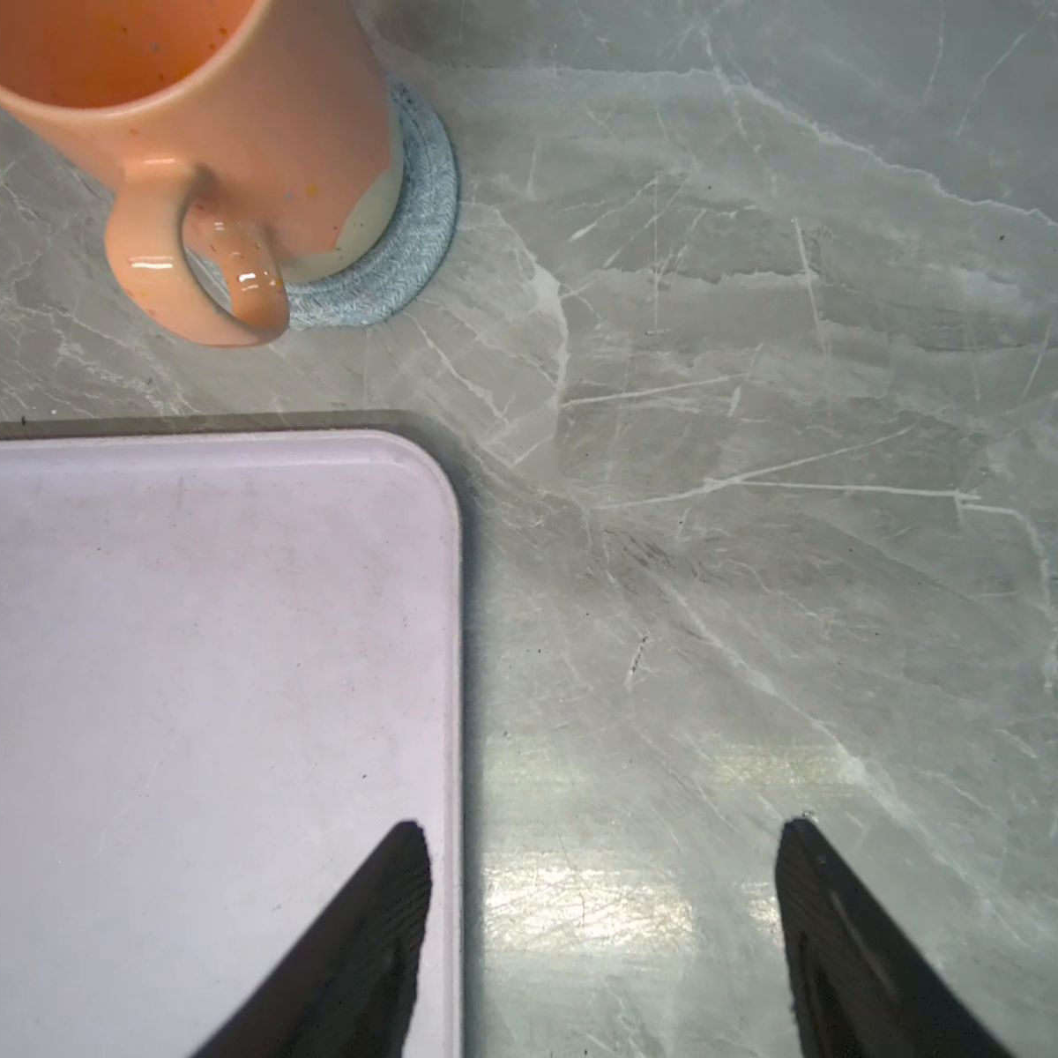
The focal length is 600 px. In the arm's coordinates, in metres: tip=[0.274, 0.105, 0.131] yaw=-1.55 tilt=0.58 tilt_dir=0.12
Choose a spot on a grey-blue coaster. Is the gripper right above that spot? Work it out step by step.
Grey-blue coaster: pixel (406, 230)
Going straight down, the gripper lands at: (617, 700)
Gap right in the picture ≈ -0.079 m
Gap up in the picture ≈ 0.166 m
Picture right, in the arm's axes = (cos(yaw), sin(yaw)) = (cos(-1.55), sin(-1.55)) = (0.021, -1.000)
Picture up, in the arm's axes = (-sin(yaw), cos(yaw)) = (1.000, 0.021)
Move = gap right × picture right + gap up × picture up = -0.079 × (0.021, -1.000) + 0.166 × (1.000, 0.021) = (0.164, 0.082) m
Target = tip + move = (0.274, 0.105) + (0.164, 0.082) = (0.438, 0.187) m
Distance to move = √(0.164² + 0.082²) = 0.183 m
Lined up (within 0.02 m)? 0.183 ≥ 0.02, so no
